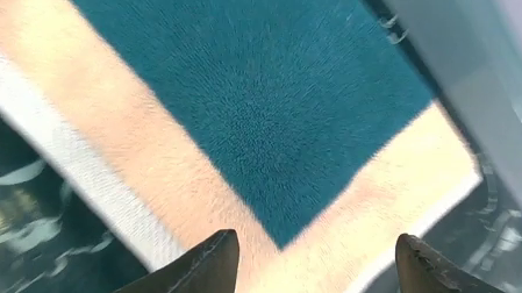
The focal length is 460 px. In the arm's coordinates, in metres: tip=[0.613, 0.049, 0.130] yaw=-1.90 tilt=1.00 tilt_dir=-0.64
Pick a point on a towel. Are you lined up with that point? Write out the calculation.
Towel: pixel (190, 58)
Going straight down, the gripper lands at: (246, 239)
Offset right in the image ≈ -0.029 m
Offset up in the image ≈ 0.086 m
Image right, in the arm's axes = (cos(yaw), sin(yaw)) = (cos(-1.90), sin(-1.90)) = (-0.323, -0.946)
Image up, in the arm's axes = (-sin(yaw), cos(yaw)) = (0.946, -0.323)
Move = offset right × image right + offset up × image up = -0.029 × (-0.323, -0.946) + 0.086 × (0.946, -0.323) = (0.091, 0.000) m
Goal = tip + move = (0.613, 0.049) + (0.091, 0.000) = (0.704, 0.049) m
Distance to move = √(0.091² + 0.000²) = 0.091 m
Lined up (within 0.02 m)? 0.091 ≥ 0.02, so no
